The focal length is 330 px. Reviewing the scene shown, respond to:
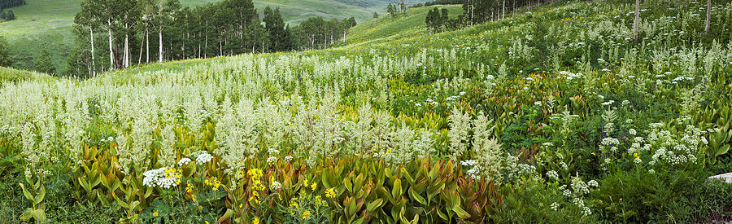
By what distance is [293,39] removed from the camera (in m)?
78.5

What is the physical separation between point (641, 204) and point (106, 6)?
4653 centimetres

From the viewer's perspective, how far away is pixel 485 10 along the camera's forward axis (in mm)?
63406

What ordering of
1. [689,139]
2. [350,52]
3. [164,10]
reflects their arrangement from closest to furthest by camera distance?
[689,139], [350,52], [164,10]

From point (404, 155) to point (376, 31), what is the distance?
7620 centimetres

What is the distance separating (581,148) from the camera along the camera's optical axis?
196 inches

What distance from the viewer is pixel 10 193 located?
3904 mm

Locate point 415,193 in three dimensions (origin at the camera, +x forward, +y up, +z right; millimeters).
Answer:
(3295, -803, 486)

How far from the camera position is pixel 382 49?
22453mm

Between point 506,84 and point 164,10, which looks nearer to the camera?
point 506,84

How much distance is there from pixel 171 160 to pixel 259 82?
8087 millimetres

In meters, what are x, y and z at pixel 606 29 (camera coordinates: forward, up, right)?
(14.56, 3.58, 10.49)

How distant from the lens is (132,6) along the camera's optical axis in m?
39.8

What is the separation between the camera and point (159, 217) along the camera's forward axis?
10.7 feet

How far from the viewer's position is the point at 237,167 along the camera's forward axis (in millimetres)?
3354

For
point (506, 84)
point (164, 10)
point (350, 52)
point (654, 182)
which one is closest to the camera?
point (654, 182)

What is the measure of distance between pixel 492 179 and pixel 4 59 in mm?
84660

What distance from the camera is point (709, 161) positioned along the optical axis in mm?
4156

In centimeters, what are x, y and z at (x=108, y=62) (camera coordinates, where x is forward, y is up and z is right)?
(5572, 828, -4297)

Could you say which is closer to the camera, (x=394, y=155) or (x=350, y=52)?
(x=394, y=155)

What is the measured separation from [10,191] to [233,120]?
8.51ft

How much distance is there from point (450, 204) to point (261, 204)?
6.05ft

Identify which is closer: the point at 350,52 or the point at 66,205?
the point at 66,205
